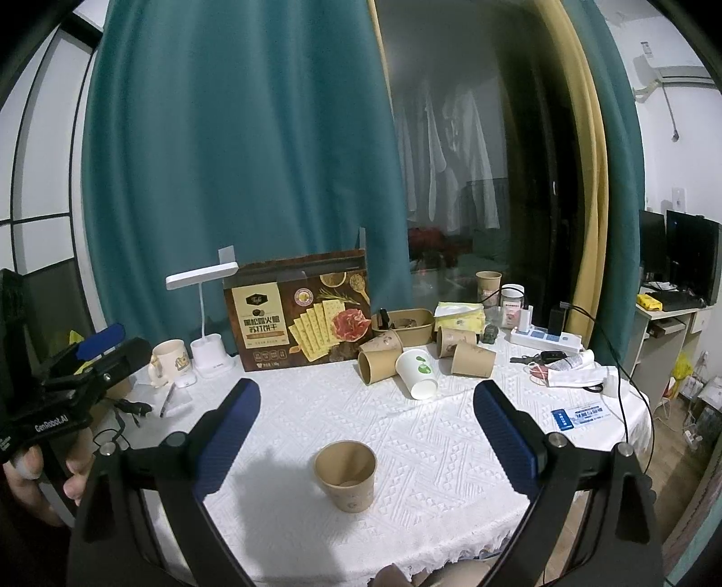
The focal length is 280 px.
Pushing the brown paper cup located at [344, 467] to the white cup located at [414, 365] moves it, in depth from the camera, farther
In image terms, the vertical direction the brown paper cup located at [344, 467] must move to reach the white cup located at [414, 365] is up.
